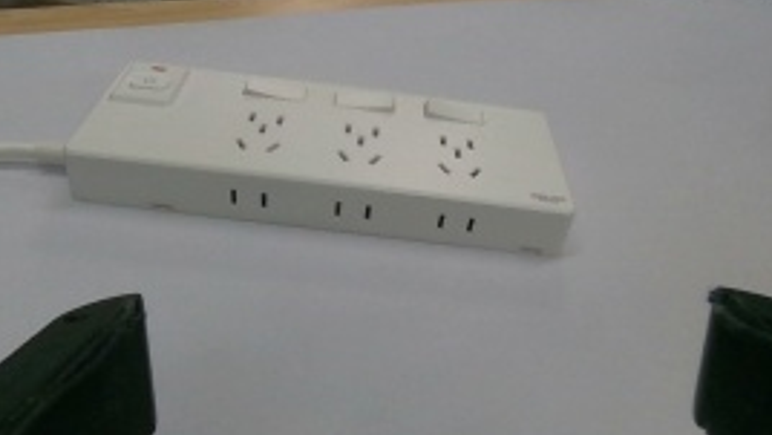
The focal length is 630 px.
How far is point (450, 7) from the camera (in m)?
0.485
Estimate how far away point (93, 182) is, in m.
0.263
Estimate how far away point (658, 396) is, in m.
0.226
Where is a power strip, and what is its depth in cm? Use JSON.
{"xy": [203, 142], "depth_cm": 26.8}
